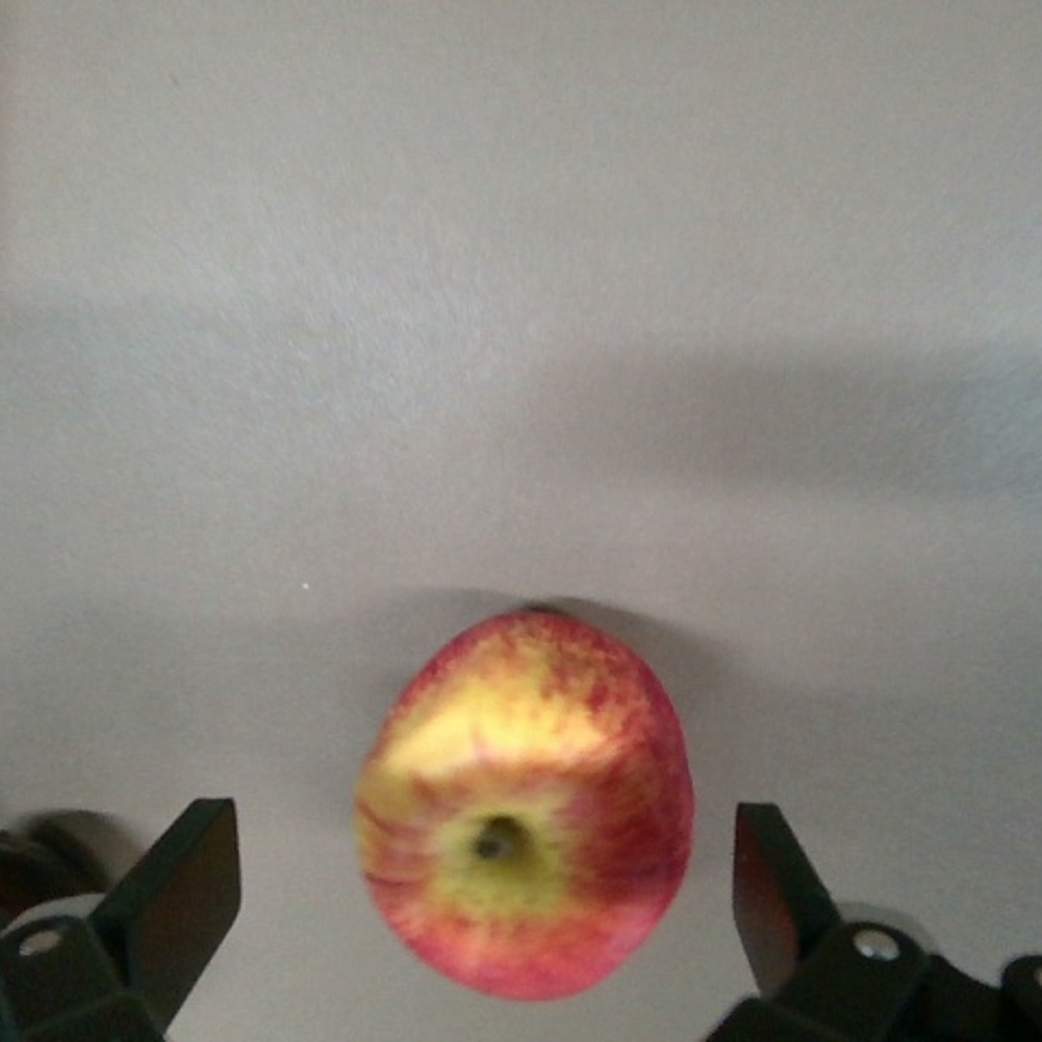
Question: Find the depth of the apple at pixel (524,804). A rough figure will do.
Answer: That's 15 cm.

Question: What's the grasp width for the apple at pixel (524,804)? A rough figure will do.
Answer: I'd say 7 cm.

